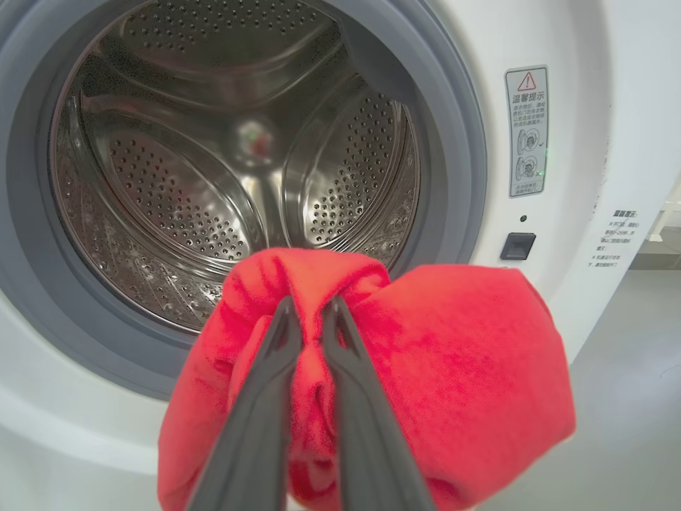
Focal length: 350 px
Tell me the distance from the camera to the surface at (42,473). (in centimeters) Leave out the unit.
27.5

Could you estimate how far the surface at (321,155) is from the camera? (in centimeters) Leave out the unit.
56.6

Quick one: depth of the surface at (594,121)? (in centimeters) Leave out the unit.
22.9

